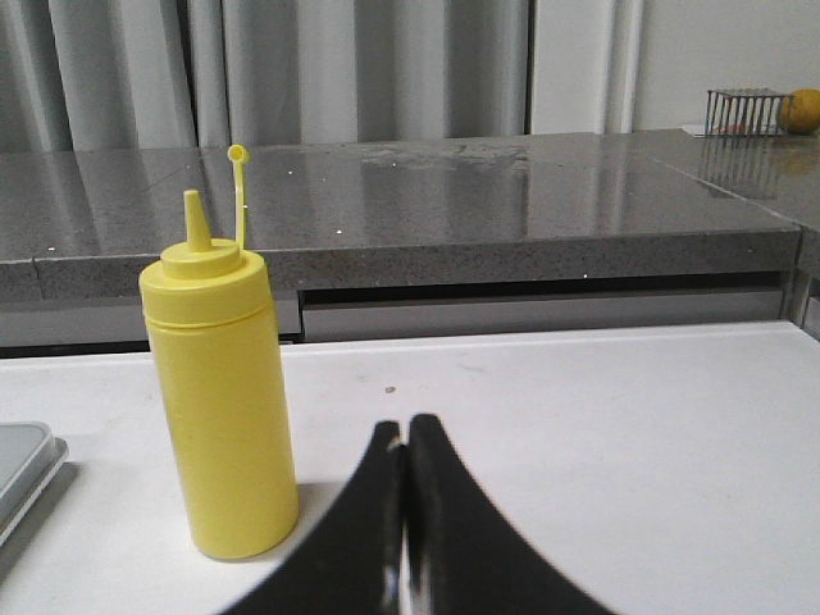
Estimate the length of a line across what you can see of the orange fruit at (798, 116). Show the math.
Physical size ≈ 6.8 cm
Edges: (798, 90), (798, 133)
Size in the image = 133 − 90 = 43 px
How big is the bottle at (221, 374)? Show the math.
Physical size ≈ 20.1 cm
Edges: (186, 191), (255, 553)
Size in the image = √((255 − 186)² + (553 − 191)²) = 369 px
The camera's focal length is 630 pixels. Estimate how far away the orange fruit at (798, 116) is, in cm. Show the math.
Distance from the camera = focal length × physical size / size in the image = 630 × 6.8 / 43 = 99.6 cm
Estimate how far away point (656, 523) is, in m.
0.370
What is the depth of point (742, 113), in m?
1.041
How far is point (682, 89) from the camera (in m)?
1.108
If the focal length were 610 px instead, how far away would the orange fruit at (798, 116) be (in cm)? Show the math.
Distance from the camera = focal length × physical size / size in the image = 610 × 6.8 / 43 = 96.5 cm
